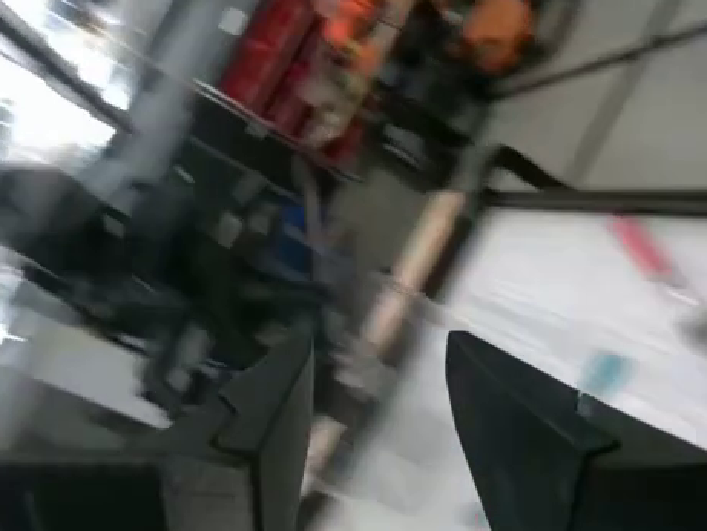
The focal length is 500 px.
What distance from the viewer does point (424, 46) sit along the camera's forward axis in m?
3.081

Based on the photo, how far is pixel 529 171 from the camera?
28.61 inches

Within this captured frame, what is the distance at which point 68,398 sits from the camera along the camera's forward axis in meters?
4.983

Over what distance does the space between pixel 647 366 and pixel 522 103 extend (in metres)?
2.637

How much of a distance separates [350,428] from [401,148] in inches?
94.23

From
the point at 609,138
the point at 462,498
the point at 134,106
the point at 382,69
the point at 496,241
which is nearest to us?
the point at 462,498

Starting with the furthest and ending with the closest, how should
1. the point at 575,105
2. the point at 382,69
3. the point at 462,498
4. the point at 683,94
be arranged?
the point at 382,69 > the point at 575,105 > the point at 683,94 > the point at 462,498

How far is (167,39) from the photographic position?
4.255 metres

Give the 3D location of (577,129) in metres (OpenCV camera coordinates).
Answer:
(0.970, -0.590, 2.192)

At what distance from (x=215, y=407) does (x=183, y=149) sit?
15.577 ft

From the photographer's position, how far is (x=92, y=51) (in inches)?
152.80

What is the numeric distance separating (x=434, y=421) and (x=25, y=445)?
568.7 cm

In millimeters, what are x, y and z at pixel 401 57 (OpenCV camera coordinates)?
(291, -1294, 3096)

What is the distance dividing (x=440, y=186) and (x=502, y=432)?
3.041m

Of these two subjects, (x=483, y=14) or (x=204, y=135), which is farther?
(x=204, y=135)

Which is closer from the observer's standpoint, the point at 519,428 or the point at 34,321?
the point at 519,428

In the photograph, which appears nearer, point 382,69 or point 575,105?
point 575,105

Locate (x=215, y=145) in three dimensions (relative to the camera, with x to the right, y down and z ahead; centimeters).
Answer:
(-126.8, -110.0, 446.9)

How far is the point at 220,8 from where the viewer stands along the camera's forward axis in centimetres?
428.6

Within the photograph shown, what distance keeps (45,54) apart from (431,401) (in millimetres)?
2875

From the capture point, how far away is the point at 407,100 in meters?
2.905

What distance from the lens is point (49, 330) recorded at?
4.828 metres

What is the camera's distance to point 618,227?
49.5 cm
